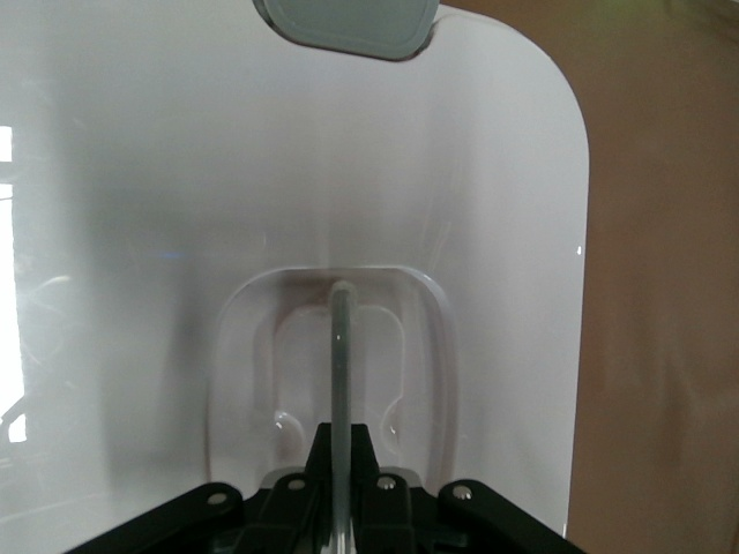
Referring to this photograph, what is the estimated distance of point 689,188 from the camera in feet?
1.77

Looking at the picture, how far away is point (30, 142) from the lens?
14.7 cm

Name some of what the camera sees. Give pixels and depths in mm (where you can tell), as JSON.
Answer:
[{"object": "grey clip", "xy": [344, 22], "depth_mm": 177}, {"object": "clear handle", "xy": [342, 358]}]

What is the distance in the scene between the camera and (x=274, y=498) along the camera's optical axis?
0.11 meters

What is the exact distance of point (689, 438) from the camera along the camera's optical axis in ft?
1.70

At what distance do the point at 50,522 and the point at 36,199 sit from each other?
10.8cm

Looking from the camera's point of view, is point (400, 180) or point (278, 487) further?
point (400, 180)

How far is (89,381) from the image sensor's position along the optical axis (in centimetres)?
15.8

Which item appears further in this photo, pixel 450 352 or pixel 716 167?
pixel 716 167

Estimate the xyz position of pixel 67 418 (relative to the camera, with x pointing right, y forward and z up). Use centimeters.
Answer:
(-10.6, 15.4, -4.8)

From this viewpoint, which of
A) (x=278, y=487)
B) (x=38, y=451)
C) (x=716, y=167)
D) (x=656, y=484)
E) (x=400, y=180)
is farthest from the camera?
(x=716, y=167)

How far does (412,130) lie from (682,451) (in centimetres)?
54.0

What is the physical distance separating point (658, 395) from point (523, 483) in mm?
396

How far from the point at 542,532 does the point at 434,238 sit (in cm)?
12.5

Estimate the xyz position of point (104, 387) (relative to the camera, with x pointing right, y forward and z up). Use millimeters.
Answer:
(-97, 160, -38)

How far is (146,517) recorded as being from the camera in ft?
0.33

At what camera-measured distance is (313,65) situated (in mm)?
174

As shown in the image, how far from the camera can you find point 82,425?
156mm
